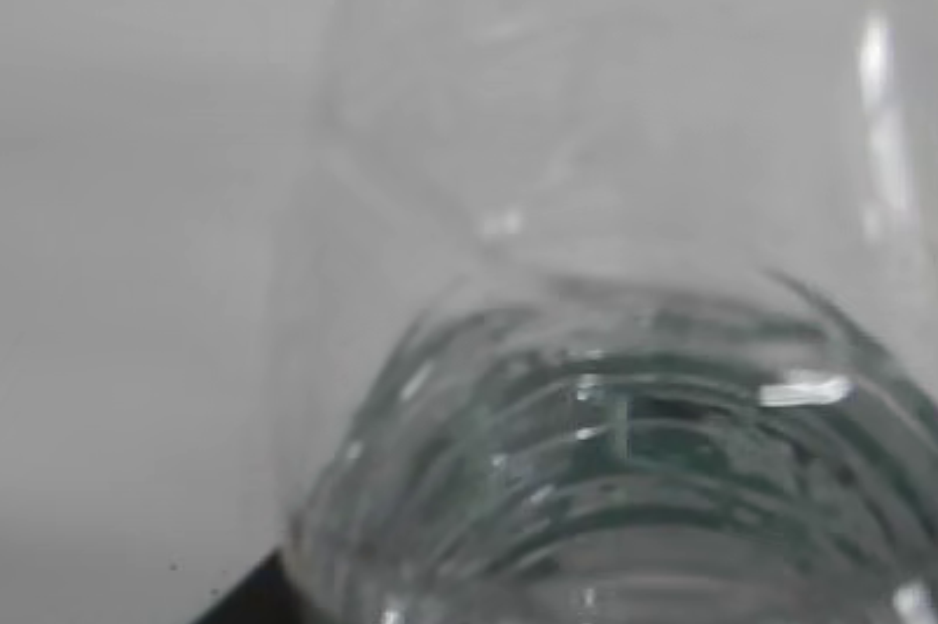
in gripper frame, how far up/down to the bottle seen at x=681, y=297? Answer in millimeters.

It's 39 millimeters down.

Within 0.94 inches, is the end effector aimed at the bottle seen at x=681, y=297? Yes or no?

no

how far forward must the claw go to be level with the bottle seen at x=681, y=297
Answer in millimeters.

Something like 155 millimeters.

